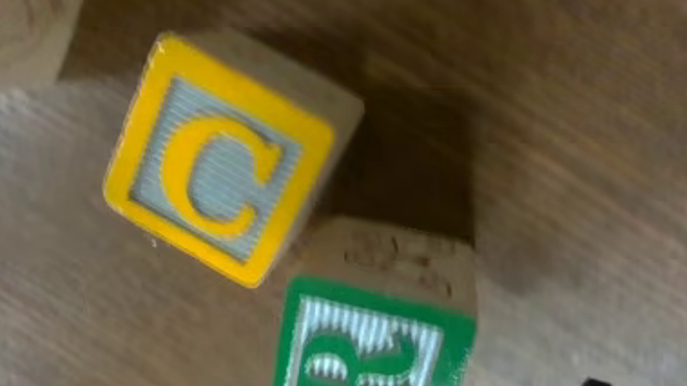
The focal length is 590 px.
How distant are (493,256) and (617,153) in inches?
1.13

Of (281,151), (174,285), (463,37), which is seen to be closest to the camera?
(281,151)

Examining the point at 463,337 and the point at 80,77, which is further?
the point at 80,77

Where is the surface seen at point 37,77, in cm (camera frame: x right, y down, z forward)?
(-6.1, -2.3, 11.5)

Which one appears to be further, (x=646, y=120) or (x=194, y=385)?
(x=194, y=385)

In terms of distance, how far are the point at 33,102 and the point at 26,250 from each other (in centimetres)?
3.7

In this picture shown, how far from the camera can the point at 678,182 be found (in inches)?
4.22

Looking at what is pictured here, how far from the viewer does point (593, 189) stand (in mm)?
110

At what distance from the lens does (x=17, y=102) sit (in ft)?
0.411

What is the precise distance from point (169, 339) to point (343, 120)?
7.5cm

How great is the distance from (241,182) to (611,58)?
0.216 ft

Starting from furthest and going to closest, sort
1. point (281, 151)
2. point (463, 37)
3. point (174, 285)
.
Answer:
point (174, 285)
point (463, 37)
point (281, 151)

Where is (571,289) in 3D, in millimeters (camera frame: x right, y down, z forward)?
(44, 19, 116)

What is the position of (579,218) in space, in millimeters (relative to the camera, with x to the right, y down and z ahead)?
(44, 5, 112)

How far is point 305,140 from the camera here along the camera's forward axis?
0.280ft

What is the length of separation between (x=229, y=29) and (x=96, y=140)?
3.9 cm

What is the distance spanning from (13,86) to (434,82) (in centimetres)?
7.9

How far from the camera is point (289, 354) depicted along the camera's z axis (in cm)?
9.5

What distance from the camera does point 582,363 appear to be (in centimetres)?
11.9

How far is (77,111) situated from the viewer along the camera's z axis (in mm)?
123

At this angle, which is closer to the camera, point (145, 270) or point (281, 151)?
point (281, 151)

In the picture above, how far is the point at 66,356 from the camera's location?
0.469 ft

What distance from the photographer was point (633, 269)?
113 millimetres
